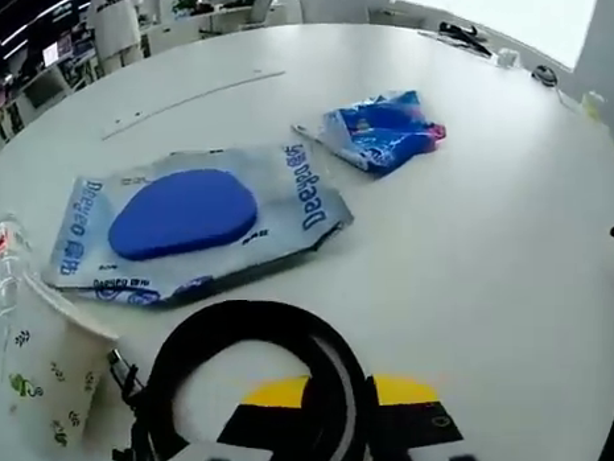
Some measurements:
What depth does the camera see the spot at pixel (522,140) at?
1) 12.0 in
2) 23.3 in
1
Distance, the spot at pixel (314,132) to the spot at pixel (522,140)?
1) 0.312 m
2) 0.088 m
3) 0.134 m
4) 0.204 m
1
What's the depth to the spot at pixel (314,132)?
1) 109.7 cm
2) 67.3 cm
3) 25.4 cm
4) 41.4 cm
3
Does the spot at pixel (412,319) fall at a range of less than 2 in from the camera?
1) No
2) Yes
1
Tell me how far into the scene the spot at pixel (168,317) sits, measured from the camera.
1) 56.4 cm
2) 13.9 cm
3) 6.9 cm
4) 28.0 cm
2
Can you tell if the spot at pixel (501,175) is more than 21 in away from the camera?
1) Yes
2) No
2
